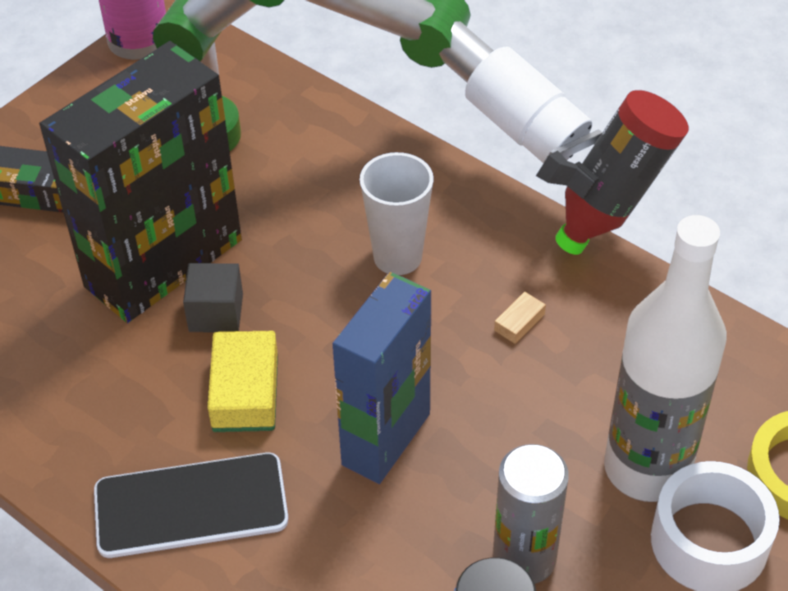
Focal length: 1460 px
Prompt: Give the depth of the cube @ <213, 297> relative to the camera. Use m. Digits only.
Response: 1.34

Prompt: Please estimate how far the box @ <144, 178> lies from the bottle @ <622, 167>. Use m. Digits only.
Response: 0.43

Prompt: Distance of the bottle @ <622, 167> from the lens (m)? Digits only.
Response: 1.33

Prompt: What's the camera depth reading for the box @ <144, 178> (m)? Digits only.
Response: 1.28

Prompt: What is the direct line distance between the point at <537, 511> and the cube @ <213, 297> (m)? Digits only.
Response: 0.39

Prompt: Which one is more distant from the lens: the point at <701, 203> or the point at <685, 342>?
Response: point at <701, 203>

